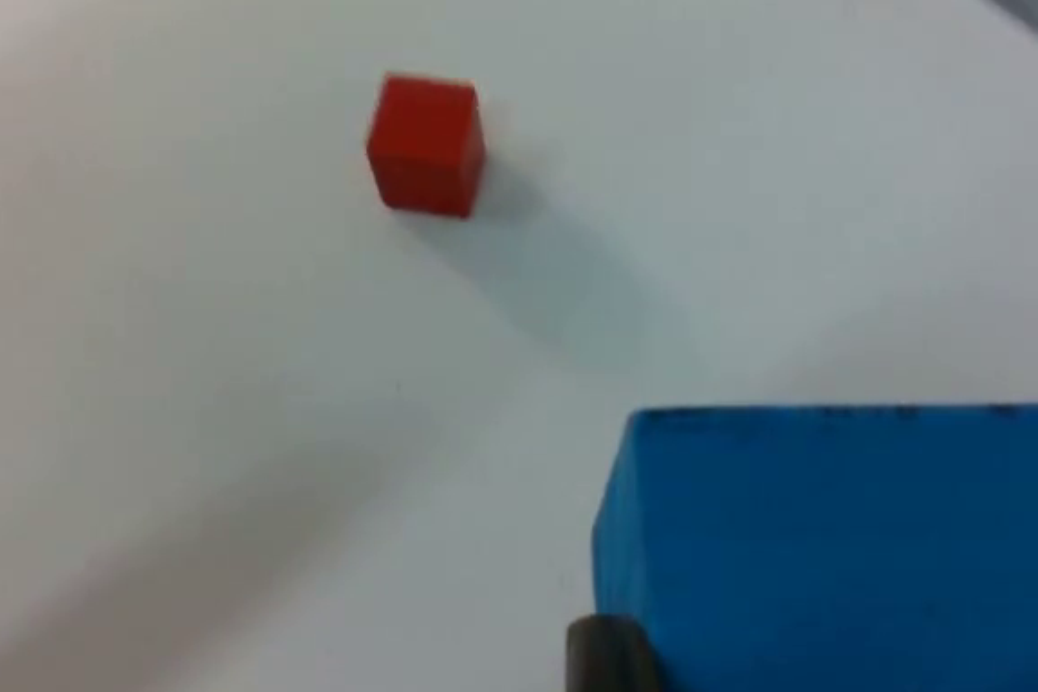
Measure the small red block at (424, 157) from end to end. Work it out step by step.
True size ≈ 4.0 cm
Edge pixels: (417, 211), (436, 79)
Apparent size = √((436 - 417)² + (211 - 79)²) = 133 px
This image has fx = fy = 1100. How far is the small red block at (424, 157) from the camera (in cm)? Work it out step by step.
Distance from the camera = focal length × true size / apparent size = 1100 × 4.0 / 133 = 33.1 cm
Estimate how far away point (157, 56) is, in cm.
37.7
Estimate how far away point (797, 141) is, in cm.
34.2
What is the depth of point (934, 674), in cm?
10.1
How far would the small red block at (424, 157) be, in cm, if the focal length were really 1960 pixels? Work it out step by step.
Distance from the camera = focal length × true size / apparent size = 1960 × 4.0 / 133 = 58.9 cm
